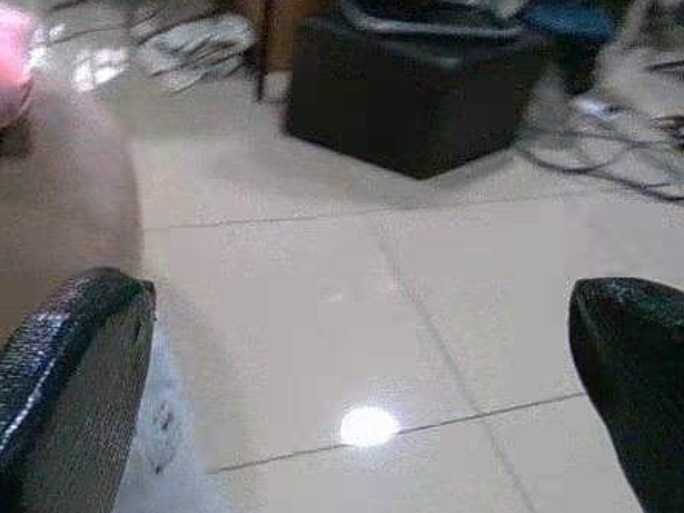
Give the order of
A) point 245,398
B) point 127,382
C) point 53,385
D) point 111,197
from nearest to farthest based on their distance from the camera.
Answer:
point 53,385
point 127,382
point 111,197
point 245,398

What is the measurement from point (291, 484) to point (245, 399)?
144 millimetres

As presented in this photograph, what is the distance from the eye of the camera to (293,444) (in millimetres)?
881

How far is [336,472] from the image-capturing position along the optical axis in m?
0.864

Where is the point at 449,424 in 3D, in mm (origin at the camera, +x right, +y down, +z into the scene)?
(158, 251, 944)

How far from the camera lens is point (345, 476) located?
861mm

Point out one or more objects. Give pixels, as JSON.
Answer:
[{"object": "black box", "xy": [412, 77]}]

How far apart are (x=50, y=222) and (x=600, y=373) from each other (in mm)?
609

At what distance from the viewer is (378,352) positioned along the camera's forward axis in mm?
1018

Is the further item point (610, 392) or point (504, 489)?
point (504, 489)

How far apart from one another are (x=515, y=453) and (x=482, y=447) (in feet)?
0.159

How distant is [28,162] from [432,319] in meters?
0.686

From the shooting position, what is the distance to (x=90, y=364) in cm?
7.2

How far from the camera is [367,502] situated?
0.840 m

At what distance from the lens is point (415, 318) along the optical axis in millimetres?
1083

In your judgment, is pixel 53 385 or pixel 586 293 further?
pixel 586 293

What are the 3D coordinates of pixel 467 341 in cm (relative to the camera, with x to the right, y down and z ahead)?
(20.9, 14.2, 106.4)

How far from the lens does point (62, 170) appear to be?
2.191 feet
